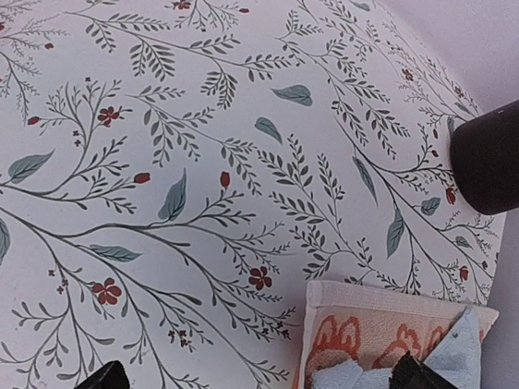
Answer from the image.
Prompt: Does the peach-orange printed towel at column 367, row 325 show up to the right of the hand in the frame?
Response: yes

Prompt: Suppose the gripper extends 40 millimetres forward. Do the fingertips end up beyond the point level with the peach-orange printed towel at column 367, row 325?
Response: no

